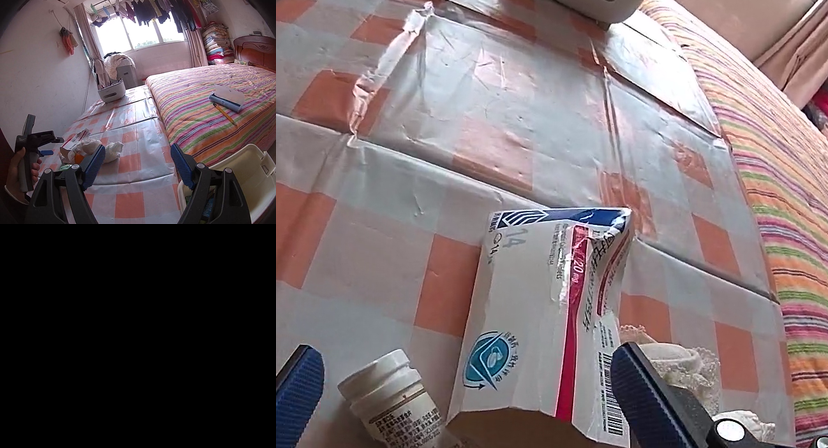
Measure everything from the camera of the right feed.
the white bottle at 426,447 z-depth = 120 millimeters
distance from camera to the open white carton at 547,339 = 131 millimeters
distance the open white carton at 547,339 to the white bottle at 426,447 = 60 millimeters
camera range to the spot at pixel 410,19 = 327 millimeters
closer to camera (the spot at pixel 754,390 vs the spot at pixel 348,223) = the spot at pixel 348,223
the spot at pixel 785,212 or the spot at pixel 639,159 farther away = the spot at pixel 785,212
